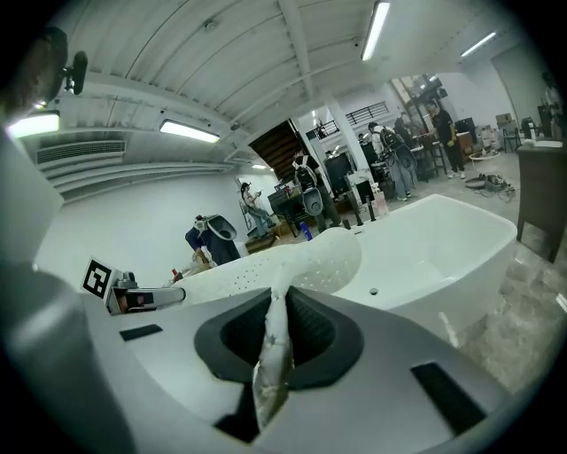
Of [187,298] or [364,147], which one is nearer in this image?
[187,298]

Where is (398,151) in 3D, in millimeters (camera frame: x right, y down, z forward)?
(1847, -1184, 1654)

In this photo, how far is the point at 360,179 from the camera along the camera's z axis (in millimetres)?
2270

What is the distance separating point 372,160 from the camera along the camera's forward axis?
254.1 cm

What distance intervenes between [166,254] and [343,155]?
160.03 inches

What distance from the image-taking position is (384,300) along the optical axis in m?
0.360

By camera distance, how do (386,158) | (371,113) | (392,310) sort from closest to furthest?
1. (392,310)
2. (386,158)
3. (371,113)

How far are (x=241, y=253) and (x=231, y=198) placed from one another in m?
2.031

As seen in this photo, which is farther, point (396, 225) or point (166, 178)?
point (166, 178)

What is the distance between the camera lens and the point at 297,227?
10.733 feet

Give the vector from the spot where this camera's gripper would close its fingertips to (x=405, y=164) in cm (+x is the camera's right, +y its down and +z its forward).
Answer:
(200.5, -103.7, 158.0)

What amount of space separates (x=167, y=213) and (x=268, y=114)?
118.25 inches

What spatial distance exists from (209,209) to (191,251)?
46.54 inches

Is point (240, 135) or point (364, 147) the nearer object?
point (364, 147)

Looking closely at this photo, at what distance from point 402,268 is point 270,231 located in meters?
3.268

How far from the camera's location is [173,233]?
80.86 inches

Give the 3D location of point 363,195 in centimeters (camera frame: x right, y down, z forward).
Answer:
(150.3, -53.7, 234.1)

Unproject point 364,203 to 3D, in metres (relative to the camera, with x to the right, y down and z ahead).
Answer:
(1.543, -0.389, 2.384)

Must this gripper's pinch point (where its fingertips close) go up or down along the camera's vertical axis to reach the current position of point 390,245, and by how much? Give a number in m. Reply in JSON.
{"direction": "down", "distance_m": 0.069}

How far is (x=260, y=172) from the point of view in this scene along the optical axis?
19.021 feet

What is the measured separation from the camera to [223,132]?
226.4 cm

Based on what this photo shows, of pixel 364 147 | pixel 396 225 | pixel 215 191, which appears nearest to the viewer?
pixel 396 225

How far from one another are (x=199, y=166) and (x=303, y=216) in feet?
8.817

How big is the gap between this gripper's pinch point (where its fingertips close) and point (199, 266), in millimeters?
2189

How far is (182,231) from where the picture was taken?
2.248 meters

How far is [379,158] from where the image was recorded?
6.981 ft

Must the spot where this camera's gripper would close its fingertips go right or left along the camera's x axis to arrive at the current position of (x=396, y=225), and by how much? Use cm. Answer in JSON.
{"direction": "right", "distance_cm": 73.9}
